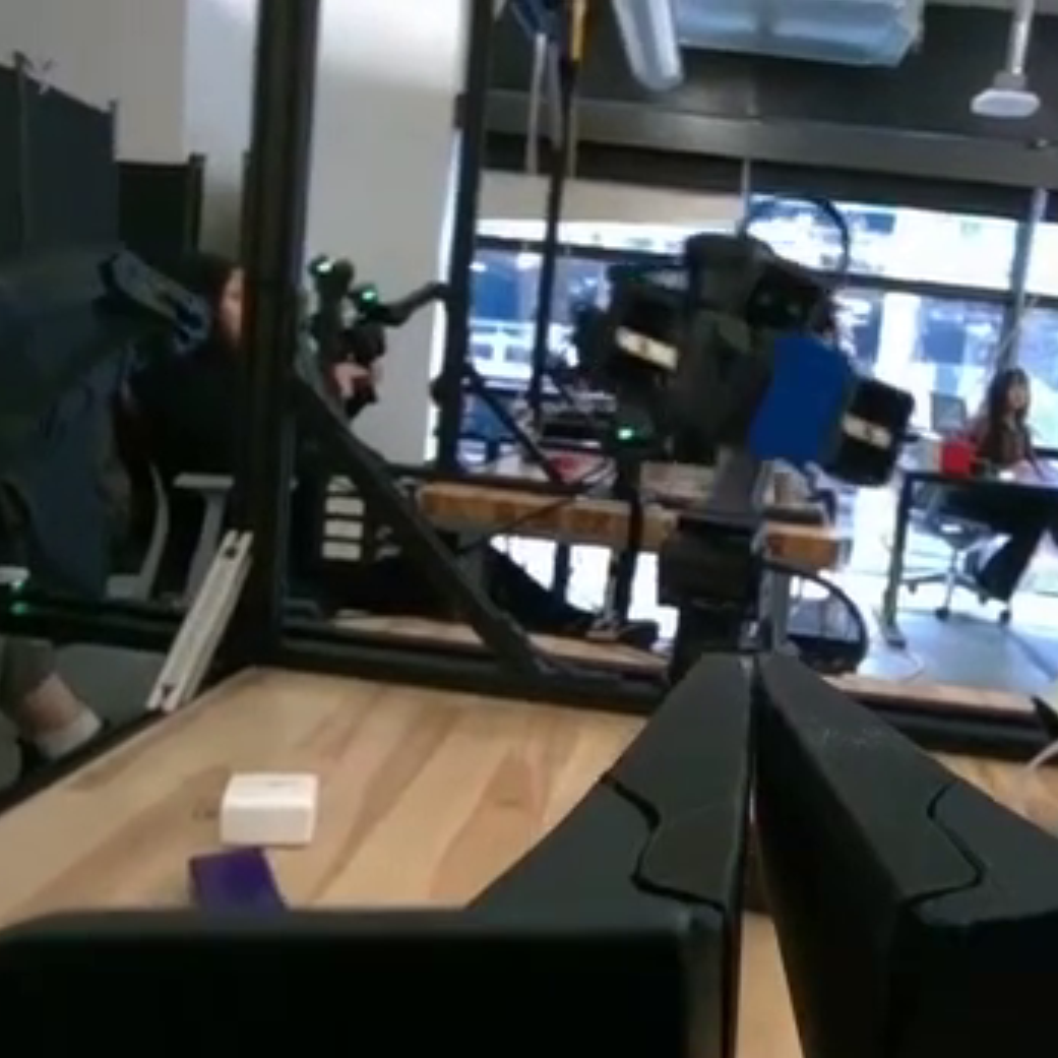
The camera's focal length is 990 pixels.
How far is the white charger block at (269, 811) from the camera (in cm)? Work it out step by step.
Actual size ≈ 4.7 cm
Opposite edges: (221, 811), (315, 811)
Size in the image = 315 - 221 = 94 px
Distance = focal length · actual size / size in the image = 990 · 4.7 / 94 = 49.5 cm
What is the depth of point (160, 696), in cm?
68.8
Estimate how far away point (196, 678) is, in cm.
71.5
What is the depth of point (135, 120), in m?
3.387
